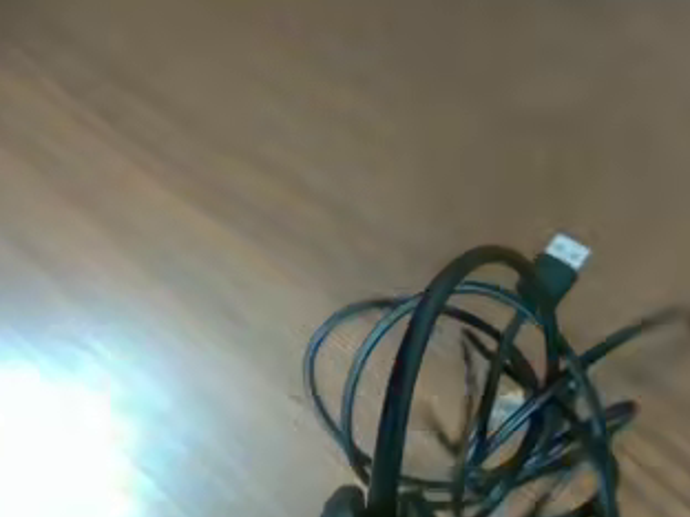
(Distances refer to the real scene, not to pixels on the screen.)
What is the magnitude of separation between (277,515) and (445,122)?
0.211 meters

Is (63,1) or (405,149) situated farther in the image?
(63,1)

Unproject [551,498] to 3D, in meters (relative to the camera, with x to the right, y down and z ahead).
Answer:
(0.087, 0.101, 0.297)

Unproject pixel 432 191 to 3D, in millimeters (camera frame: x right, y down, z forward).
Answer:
(44, -34, 356)

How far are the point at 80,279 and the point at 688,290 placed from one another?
1.090ft

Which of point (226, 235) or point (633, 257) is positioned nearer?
point (633, 257)

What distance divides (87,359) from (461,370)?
0.721 feet

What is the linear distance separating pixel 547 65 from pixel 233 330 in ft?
0.687

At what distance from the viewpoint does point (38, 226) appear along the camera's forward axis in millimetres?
460

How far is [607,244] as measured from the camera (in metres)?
0.315

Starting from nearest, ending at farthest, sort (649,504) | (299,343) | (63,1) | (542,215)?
(649,504)
(542,215)
(299,343)
(63,1)

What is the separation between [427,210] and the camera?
35.5cm

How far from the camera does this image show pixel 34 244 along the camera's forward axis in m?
0.457

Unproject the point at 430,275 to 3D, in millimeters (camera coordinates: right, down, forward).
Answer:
(41, 8, 345)

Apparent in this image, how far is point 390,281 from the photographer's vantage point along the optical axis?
13.90 inches

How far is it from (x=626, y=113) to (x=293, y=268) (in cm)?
18.1

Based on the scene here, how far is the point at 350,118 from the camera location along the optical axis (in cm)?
38.6

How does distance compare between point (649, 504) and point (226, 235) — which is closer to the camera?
point (649, 504)

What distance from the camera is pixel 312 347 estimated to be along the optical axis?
36.1 cm

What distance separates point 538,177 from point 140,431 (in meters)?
0.246

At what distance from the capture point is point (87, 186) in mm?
452

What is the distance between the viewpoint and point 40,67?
49.7cm

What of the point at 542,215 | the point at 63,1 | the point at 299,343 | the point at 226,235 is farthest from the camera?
the point at 63,1
